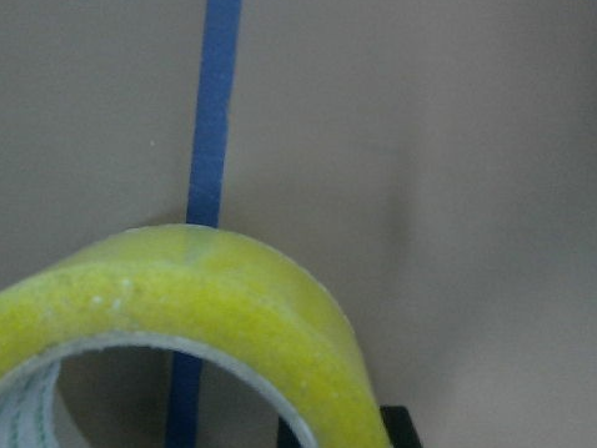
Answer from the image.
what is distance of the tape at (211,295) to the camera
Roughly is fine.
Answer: Approx. 114 millimeters.
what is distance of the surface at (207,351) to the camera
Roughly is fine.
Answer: Approx. 114 millimeters.
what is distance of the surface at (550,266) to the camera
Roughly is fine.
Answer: Approx. 180 millimeters.
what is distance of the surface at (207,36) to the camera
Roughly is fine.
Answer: Approx. 172 millimeters.
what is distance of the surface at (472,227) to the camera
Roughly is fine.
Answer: Approx. 179 millimeters.
